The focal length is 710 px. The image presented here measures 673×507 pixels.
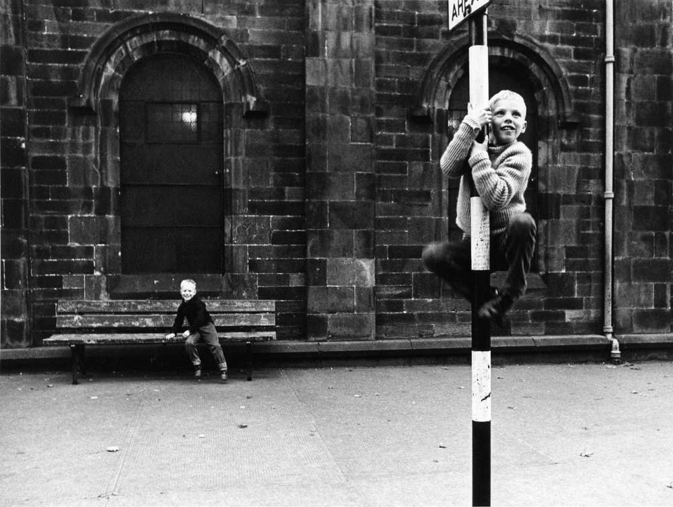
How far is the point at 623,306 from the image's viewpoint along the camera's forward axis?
35.3 feet

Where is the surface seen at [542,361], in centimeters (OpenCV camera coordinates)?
(307, 161, 1052)

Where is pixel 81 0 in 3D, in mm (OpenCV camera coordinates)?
(-3506, -3478, 9680)

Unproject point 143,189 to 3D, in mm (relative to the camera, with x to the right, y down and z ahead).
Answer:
(-2761, -917, 10062)

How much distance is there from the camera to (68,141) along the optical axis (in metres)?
9.64

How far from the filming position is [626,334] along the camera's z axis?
10.7 m

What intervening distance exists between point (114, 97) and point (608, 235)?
7.50 m

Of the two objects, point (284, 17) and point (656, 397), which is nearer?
point (656, 397)

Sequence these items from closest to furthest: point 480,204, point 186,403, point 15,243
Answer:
point 480,204 → point 186,403 → point 15,243

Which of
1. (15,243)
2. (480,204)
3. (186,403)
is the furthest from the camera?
(15,243)

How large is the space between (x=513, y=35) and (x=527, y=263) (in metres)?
8.65

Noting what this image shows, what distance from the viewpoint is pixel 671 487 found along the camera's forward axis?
4.81 metres

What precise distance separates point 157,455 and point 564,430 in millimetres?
3585

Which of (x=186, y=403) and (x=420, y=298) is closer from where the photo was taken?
(x=186, y=403)

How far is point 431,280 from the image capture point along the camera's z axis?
10.4m

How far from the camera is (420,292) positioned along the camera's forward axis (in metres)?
10.4

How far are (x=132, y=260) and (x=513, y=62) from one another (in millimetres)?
6386

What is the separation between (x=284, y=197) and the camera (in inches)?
398

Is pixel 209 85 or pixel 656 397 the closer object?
pixel 656 397

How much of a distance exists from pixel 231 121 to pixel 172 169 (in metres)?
1.09

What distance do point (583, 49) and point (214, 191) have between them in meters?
6.02

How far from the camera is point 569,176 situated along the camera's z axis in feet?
35.3

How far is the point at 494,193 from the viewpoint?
278 centimetres
